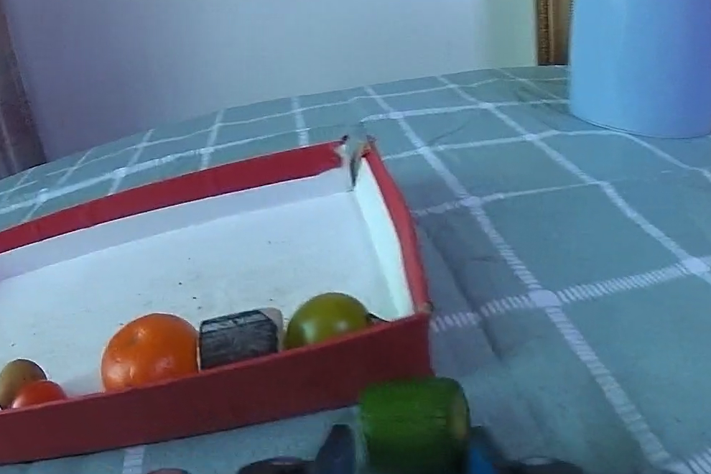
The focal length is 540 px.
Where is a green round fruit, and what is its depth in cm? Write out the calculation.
Pixel: (324, 317)
Endpoints: (286, 328), (363, 304)
Size in the image = sqrt((363 - 286)^2 + (328 - 304)^2) = 81 px
Real size ≈ 2.9 cm
Depth = focal length * real size / size in the image = 540 * 2.9 / 81 = 19.3 cm
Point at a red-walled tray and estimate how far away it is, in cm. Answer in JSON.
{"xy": [237, 233], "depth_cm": 30.8}
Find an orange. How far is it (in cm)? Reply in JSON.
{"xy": [154, 350], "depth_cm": 17.8}
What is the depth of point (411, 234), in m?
0.23
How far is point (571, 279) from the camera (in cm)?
24.8
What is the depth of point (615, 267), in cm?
25.2
